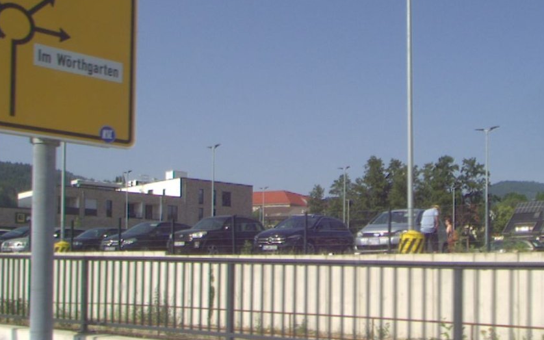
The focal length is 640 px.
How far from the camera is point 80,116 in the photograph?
7654 millimetres

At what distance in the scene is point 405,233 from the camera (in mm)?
15539

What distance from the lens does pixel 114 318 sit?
20163 mm

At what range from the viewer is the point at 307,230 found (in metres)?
16.9

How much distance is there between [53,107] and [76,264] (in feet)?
53.7

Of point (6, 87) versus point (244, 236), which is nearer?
point (6, 87)

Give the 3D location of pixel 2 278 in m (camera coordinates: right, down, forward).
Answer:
(-10.42, 4.11, 25.34)

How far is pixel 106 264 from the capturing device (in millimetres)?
21758

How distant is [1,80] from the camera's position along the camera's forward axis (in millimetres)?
7194

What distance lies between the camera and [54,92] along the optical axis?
749 cm

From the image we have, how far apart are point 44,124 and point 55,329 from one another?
235cm

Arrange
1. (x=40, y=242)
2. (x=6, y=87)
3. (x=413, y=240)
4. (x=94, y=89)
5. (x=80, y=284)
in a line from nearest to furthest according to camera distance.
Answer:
(x=6, y=87), (x=94, y=89), (x=413, y=240), (x=80, y=284), (x=40, y=242)

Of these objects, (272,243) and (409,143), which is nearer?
(409,143)

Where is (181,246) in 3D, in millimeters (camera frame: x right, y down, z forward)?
(-2770, 2300, 19861)

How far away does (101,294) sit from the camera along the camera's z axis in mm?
21583

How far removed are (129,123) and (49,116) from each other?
946 mm

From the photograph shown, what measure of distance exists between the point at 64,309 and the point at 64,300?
124mm

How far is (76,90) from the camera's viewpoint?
7.66 metres

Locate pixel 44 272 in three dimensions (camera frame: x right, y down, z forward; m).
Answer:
(-8.24, 3.65, 23.65)

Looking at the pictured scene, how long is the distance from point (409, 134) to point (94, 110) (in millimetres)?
9971

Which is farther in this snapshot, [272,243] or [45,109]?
[272,243]

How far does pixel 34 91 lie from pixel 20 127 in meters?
0.41

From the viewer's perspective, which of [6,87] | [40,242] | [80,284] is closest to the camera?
[6,87]
